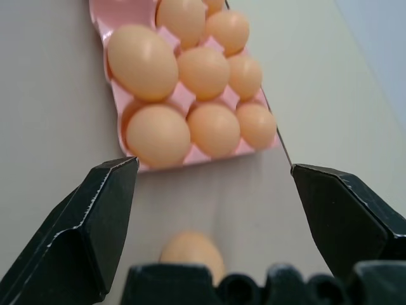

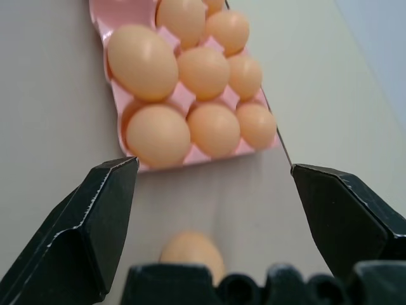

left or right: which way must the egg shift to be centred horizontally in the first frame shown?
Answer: right
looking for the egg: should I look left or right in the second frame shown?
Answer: left
